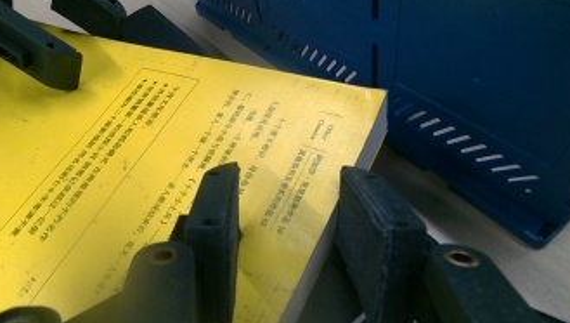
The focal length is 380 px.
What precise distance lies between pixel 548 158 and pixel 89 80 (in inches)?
6.94

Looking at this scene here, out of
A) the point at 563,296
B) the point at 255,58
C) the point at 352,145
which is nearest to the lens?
the point at 352,145

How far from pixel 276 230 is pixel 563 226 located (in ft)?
0.368

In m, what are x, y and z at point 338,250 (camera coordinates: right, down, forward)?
(0.015, 0.025, 0.104)

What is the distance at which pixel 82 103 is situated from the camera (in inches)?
6.02

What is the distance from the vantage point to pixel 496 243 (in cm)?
14.6

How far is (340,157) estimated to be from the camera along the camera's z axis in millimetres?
102

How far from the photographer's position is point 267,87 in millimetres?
128

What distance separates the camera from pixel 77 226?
4.15 inches

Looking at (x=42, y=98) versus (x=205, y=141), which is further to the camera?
(x=42, y=98)

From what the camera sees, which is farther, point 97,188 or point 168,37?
point 168,37

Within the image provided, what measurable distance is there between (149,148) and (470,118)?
0.111 meters

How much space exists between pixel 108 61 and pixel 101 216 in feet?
0.297

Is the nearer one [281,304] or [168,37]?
[281,304]

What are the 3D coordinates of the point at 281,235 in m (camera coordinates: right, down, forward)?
(-0.001, 0.018, 0.093)

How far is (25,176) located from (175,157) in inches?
2.39

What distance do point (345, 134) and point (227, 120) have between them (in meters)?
0.040

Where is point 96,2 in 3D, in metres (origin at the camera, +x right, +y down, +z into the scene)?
(-0.089, -0.075, 0.173)

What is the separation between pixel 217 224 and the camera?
6.9cm

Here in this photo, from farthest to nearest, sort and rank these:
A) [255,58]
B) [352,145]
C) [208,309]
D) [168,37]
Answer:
1. [255,58]
2. [168,37]
3. [352,145]
4. [208,309]

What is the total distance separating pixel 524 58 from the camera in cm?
10.7

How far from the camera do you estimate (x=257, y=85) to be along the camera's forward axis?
13.0 cm

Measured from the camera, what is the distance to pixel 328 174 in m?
0.100
